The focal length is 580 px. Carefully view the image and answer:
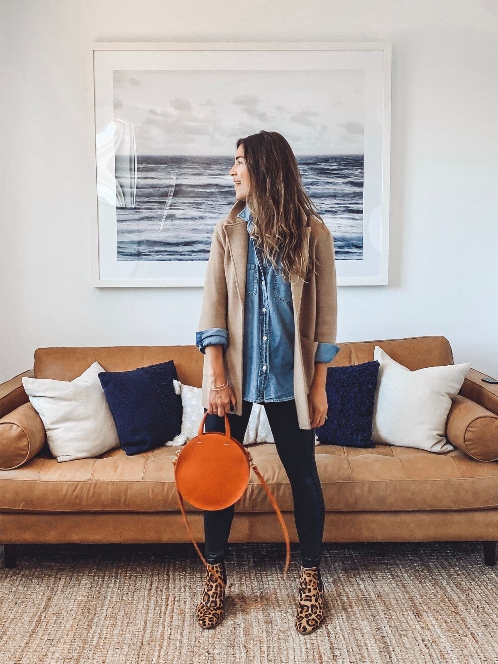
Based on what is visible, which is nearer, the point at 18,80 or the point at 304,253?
the point at 304,253

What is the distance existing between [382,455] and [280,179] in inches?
43.9

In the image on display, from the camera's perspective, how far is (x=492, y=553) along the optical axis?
6.81 ft

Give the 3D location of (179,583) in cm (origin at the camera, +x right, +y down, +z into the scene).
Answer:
(-23, 86, 196)

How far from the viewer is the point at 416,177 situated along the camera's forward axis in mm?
2807

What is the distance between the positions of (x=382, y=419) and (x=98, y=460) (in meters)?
1.10

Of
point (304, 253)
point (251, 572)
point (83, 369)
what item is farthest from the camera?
point (83, 369)

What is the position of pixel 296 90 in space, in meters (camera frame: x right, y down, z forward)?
(0.22, -1.13, 2.72)

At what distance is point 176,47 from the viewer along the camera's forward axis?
267cm

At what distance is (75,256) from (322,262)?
1.56 meters

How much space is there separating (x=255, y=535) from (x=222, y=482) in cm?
44

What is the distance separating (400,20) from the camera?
272 centimetres

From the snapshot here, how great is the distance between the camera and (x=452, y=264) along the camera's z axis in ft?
9.37

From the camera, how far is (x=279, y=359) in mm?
1673

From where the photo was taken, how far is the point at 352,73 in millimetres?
2719

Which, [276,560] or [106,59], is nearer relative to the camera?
[276,560]

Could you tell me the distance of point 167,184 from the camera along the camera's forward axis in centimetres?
276

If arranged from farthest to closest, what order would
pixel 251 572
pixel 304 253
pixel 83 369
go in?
pixel 83 369, pixel 251 572, pixel 304 253

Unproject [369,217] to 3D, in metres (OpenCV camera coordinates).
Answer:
(0.58, -0.55, 2.80)

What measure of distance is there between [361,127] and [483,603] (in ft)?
6.77

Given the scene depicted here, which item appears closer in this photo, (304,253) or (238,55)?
(304,253)

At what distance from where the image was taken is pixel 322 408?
171cm

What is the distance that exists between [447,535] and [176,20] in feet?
8.17
